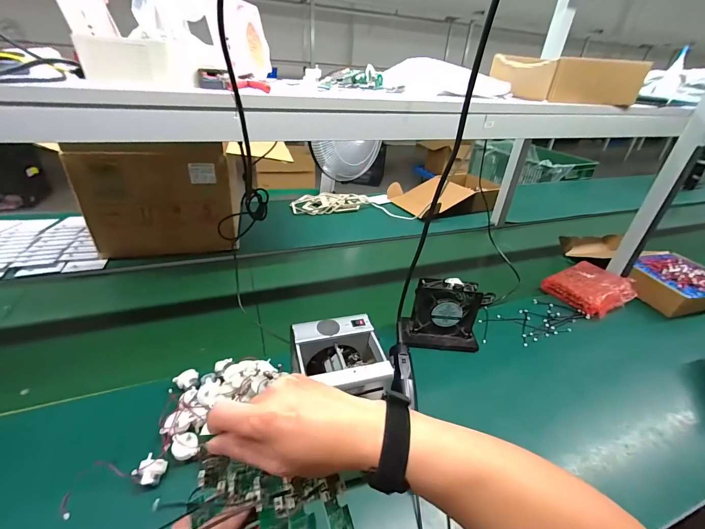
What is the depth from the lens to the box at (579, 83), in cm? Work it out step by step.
Edges: (489, 74), (642, 85)
True size across the line of sight ≈ 30.9 cm
Apparent size = √((642 - 489)² + (85 - 74)²) = 153 px
Focal length ≈ 320 px
Distance from the camera = focal length · true size / apparent size = 320 · 30.9 / 153 = 64.6 cm
